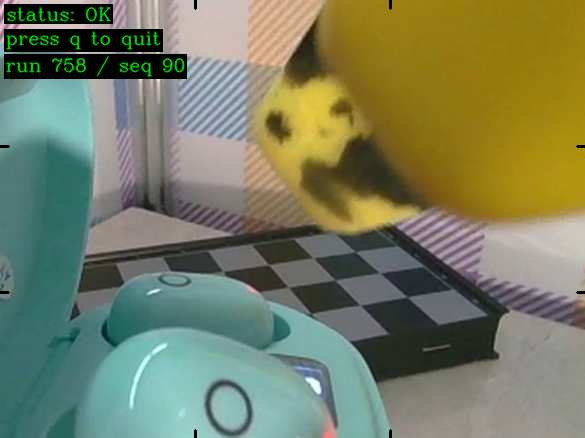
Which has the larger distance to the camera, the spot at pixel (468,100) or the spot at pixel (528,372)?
the spot at pixel (528,372)
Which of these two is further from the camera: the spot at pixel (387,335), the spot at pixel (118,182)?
the spot at pixel (118,182)
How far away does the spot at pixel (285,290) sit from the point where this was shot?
0.534 m
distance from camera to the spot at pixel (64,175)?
0.089 m
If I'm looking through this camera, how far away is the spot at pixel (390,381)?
0.504 m
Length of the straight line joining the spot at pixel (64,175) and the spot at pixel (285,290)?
0.450 m
